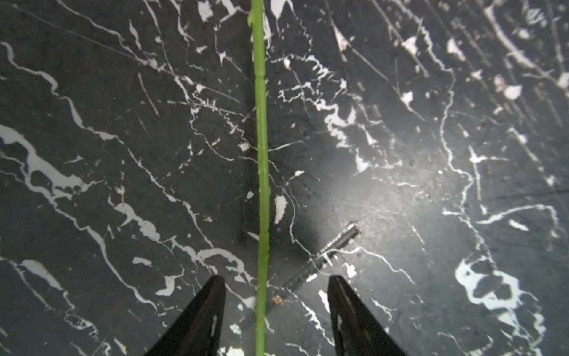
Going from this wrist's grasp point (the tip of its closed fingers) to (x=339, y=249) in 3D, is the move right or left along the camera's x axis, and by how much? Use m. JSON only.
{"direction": "right", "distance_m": 0.034}

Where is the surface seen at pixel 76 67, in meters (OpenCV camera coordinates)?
(-0.099, -0.049, 0.097)

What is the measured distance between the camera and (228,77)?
96 millimetres

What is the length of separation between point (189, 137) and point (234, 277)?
77 millimetres

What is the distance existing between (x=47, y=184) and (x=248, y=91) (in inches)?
4.74

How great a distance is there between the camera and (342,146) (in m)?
0.100

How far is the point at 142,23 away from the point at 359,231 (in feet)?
0.473

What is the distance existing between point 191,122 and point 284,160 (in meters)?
0.050

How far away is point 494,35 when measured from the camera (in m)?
0.090

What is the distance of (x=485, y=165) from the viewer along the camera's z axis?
3.95 inches

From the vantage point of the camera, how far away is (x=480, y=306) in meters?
0.115

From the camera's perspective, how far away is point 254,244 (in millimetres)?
111

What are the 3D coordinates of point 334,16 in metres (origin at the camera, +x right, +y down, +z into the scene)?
(0.025, -0.067, 0.090)

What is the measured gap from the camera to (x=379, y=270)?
0.112 metres

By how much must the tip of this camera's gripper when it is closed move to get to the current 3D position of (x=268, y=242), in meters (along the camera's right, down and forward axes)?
(-0.006, -0.014, 0.015)

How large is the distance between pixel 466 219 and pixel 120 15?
0.646 ft

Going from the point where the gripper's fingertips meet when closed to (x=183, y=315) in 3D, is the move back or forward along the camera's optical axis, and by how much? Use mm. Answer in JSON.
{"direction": "back", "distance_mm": 24}

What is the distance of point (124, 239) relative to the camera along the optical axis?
11.3 centimetres

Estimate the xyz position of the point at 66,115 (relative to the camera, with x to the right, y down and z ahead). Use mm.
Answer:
(-109, -28, 101)

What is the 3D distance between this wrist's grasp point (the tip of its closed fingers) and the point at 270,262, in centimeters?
1.8

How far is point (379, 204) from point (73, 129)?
0.163 m

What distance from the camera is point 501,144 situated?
0.322 feet
